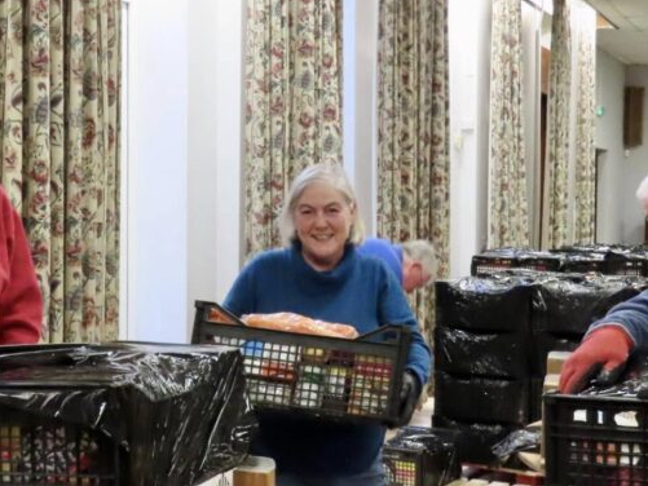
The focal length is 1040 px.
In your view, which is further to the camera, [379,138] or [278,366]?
[379,138]

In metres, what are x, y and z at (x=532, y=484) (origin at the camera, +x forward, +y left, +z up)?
(3.35, -0.67, -0.77)

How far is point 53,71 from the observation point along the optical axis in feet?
10.5

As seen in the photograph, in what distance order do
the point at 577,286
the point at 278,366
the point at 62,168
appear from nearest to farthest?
the point at 278,366 < the point at 62,168 < the point at 577,286

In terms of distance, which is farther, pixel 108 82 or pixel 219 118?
pixel 219 118

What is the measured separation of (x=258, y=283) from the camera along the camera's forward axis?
8.65ft

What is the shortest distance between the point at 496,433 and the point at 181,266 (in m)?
1.58

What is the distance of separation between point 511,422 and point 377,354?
7.12 ft

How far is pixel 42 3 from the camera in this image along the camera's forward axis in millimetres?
3090

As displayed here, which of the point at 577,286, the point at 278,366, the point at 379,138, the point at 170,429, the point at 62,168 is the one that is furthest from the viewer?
the point at 379,138

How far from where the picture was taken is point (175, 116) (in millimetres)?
4495

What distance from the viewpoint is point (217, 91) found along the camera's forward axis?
15.2 ft

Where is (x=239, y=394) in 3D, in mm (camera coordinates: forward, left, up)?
(1682, 134, -242)

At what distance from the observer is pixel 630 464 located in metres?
1.37

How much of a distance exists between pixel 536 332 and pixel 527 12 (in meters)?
5.89

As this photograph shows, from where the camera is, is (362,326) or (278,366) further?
(362,326)

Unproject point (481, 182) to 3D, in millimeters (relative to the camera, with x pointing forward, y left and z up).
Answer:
(8175, -1246, 475)

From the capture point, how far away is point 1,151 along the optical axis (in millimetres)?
2993

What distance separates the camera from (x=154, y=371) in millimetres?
1438

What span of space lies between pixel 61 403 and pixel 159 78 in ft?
10.9

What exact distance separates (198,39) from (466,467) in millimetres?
2154

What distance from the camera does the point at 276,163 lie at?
15.3 feet

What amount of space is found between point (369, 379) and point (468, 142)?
20.0 feet
